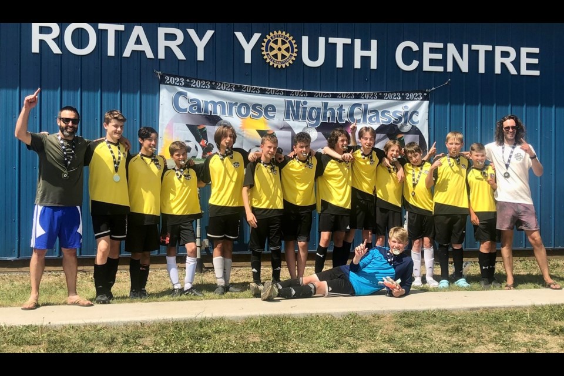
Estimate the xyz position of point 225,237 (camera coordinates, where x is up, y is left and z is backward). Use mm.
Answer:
(-573, 655, -6023)

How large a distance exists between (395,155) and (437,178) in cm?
63

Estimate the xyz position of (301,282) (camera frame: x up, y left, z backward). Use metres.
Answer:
(-1.03, -0.21, -5.59)

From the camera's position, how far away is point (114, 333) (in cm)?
429

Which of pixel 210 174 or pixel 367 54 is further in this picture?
pixel 367 54

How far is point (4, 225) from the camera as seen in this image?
24.5ft

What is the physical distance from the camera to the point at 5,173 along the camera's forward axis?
747 cm

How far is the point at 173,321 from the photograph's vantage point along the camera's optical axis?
4.54 metres

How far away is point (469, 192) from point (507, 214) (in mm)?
551

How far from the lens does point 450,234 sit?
21.6 ft

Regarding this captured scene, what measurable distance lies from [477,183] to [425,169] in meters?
0.66

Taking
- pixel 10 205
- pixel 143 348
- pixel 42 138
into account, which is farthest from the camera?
pixel 10 205

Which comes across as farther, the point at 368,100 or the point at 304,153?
the point at 368,100

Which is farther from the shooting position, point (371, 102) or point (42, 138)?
point (371, 102)

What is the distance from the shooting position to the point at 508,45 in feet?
28.9

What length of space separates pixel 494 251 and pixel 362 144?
2.16 metres

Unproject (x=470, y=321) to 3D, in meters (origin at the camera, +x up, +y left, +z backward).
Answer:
(-1.24, -1.75, -4.80)

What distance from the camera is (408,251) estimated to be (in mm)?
8320

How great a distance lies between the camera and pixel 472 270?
8.02 metres

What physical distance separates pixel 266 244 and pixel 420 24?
14.5 ft

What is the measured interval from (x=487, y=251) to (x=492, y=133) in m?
3.07

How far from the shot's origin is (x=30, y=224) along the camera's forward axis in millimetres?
7535

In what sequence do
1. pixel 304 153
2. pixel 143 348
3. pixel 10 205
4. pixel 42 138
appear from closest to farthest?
pixel 143 348
pixel 42 138
pixel 304 153
pixel 10 205
